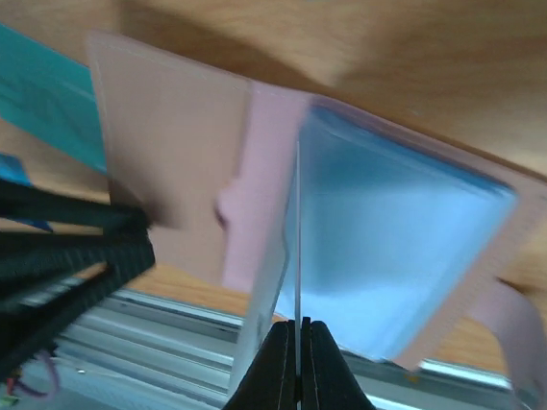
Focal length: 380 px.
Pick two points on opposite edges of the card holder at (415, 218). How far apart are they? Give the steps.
Real size ≈ 17.8 cm
Edge pixels: (110, 191), (539, 318)
Apparent size = √((539 - 110)² + (318 - 191)²) = 447 px
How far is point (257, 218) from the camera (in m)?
0.149
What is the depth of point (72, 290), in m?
0.145
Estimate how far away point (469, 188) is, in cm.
11.3
